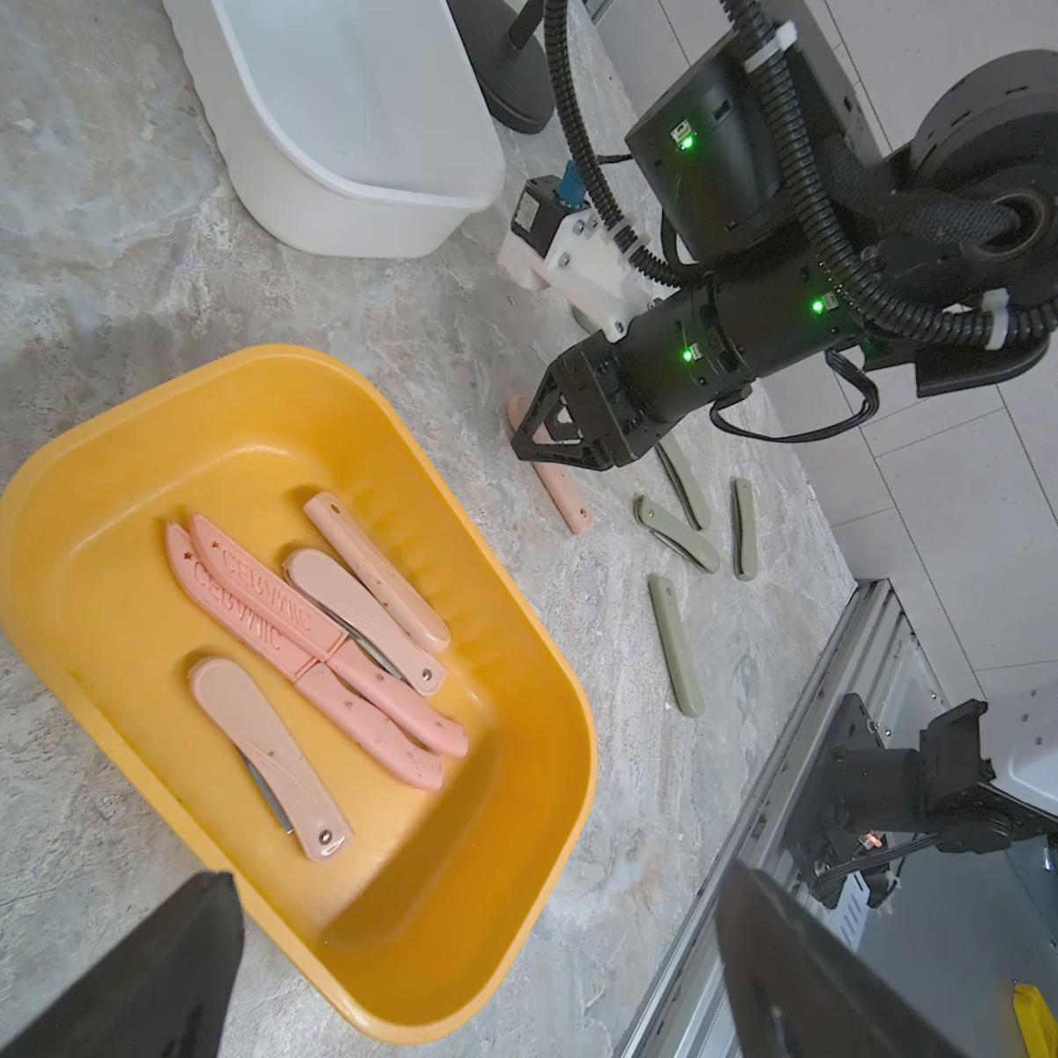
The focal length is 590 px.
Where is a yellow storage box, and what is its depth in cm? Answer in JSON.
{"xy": [101, 440], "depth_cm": 19.4}
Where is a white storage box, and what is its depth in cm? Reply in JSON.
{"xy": [358, 219], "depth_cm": 30.7}
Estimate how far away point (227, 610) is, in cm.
25.3
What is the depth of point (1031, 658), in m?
0.64
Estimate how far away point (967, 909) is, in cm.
59.8
